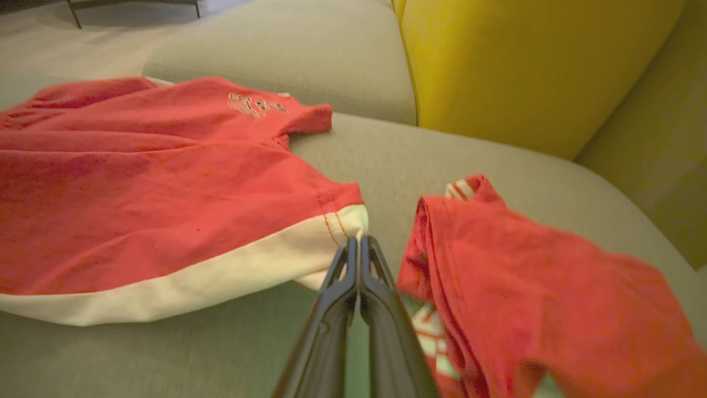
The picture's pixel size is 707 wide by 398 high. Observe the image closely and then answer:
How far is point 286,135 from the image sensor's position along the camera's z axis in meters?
0.271

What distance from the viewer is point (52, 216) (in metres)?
0.160

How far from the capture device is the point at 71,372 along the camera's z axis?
4.95 inches

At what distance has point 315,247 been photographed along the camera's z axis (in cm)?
13.3

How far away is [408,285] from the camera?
0.576ft

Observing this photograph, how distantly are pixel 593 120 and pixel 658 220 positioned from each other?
0.197m

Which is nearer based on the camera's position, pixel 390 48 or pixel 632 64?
pixel 632 64

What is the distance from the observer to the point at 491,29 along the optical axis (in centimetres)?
42.4

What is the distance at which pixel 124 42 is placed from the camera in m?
1.502

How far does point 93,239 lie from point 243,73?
0.458 m

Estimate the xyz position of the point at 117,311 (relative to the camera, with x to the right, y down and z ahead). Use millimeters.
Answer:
(-121, 57, 133)

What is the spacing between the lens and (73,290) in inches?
5.38

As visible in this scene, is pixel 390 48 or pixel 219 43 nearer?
pixel 219 43

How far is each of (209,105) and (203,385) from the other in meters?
0.245

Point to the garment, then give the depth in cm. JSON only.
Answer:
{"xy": [136, 187], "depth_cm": 18.2}

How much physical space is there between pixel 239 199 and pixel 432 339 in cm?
14.9

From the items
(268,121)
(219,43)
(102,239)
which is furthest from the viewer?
(219,43)

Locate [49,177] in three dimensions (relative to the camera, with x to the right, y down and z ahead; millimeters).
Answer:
(-195, -14, 170)
